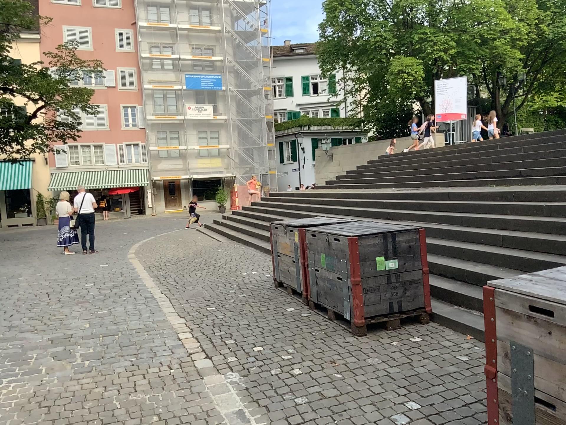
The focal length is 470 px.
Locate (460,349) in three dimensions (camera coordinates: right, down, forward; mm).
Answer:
(1469, 1107, 3809)

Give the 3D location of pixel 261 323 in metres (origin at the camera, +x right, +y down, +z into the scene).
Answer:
(-0.18, 1.16, 4.95)

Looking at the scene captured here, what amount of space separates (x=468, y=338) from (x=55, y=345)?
3831mm

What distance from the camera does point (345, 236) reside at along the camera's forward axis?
14.7ft

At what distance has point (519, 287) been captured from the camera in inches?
82.8

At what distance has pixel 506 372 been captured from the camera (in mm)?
2203

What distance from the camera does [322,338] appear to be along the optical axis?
4.36m

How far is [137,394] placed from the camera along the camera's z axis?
341 cm

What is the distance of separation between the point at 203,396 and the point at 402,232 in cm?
235

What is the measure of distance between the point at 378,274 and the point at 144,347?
2.31 m

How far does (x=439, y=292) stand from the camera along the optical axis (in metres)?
4.97

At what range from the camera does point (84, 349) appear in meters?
4.41

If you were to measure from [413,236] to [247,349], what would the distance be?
188 centimetres

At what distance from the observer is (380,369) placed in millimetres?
3562

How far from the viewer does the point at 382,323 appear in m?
4.52

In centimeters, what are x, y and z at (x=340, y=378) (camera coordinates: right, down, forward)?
(46, 122, 346)
